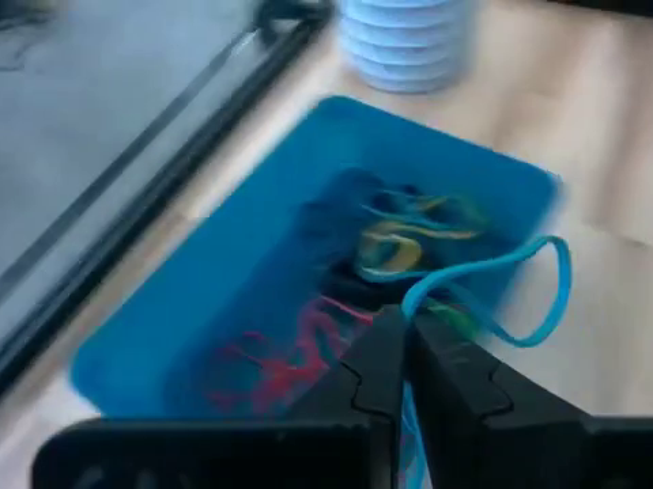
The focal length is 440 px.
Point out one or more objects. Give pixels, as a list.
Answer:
- light-blue rubber band (524, 294)

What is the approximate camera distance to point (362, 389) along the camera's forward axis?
0.064m

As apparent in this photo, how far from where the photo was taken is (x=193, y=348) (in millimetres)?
314

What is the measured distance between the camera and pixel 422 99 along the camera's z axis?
1.340 feet

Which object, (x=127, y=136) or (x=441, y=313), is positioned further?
(x=127, y=136)

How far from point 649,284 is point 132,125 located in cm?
193.9

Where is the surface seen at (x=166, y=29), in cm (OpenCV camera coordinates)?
(-76.7, -104.2, 219.9)

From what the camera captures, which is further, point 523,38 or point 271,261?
point 523,38

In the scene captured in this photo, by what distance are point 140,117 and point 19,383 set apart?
1757mm

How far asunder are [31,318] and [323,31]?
1.273 feet

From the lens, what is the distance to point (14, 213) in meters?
1.708

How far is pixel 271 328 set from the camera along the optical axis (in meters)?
0.310

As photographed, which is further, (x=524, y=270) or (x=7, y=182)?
(x=7, y=182)

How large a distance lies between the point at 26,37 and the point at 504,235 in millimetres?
2807

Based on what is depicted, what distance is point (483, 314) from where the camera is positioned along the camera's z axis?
0.926 ft

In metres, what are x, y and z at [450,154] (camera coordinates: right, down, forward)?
(0.086, -0.063, 0.299)

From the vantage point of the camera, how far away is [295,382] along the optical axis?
0.923 ft

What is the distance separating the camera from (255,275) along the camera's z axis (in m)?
0.338
